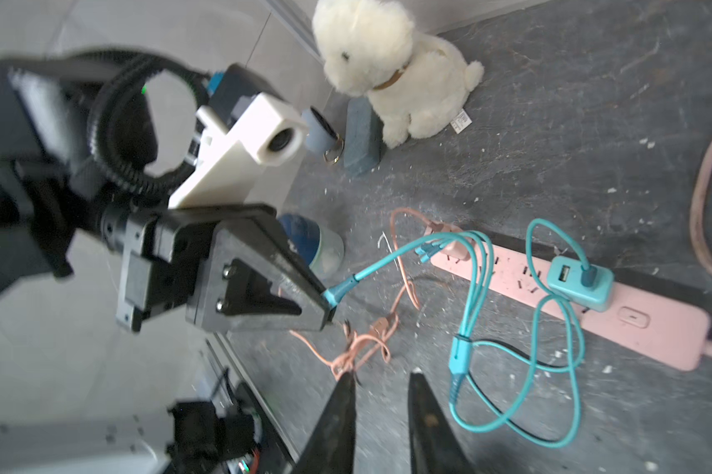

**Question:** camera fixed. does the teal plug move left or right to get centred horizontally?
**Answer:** left

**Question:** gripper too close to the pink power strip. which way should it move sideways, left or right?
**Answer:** left

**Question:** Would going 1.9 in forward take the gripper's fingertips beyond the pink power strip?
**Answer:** no

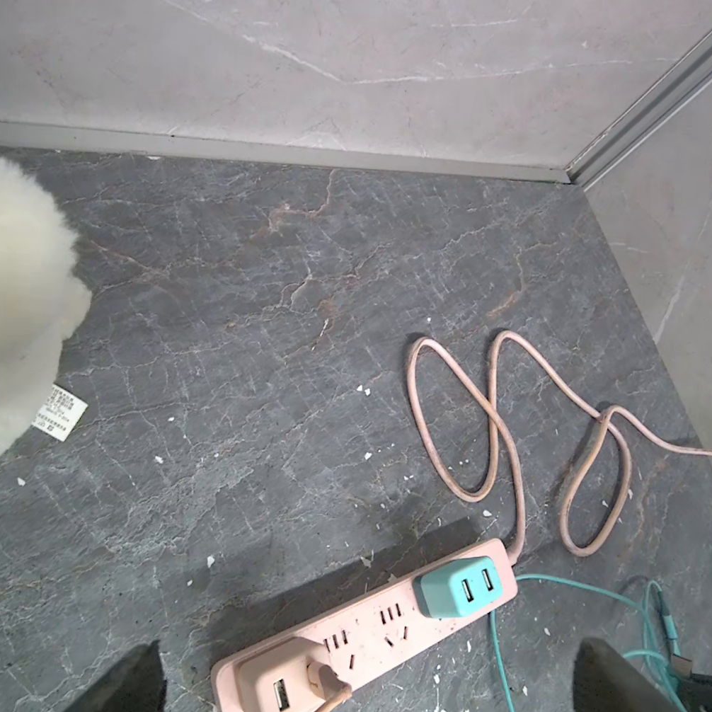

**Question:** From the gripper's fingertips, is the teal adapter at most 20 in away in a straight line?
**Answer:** yes

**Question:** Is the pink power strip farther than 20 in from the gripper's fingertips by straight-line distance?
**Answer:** no

